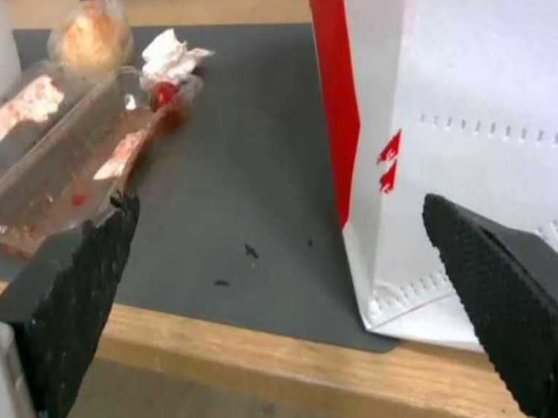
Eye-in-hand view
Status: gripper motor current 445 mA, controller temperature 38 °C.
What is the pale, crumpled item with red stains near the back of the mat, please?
A crumpled, stained tissue or napkin
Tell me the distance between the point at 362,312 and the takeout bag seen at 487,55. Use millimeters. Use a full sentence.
The point at 362,312 and the takeout bag seen at 487,55 sit about 112 millimeters from each other.
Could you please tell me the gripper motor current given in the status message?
The gripper motor current is 445 mA.
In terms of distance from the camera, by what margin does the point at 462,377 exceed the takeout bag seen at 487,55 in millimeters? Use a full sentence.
The front-to-back separation from the takeout bag seen at 487,55 back to the point at 462,377 is 54 millimeters.
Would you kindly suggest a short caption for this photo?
Gripper above a messy table after a meal
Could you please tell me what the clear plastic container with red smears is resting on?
It is resting on a dark grey mat.
